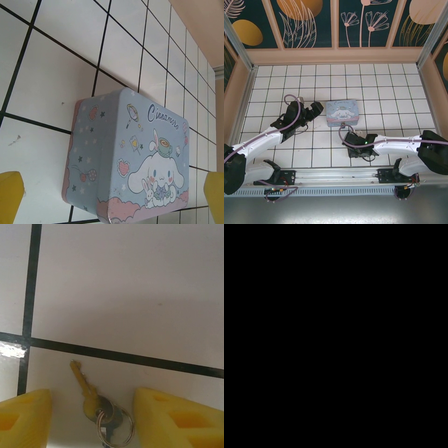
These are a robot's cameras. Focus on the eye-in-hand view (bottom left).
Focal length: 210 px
Getting the fingertips onto the key at 79,377 requires moving 0.006 meters to the left, 0.010 meters up and 0.003 meters forward.
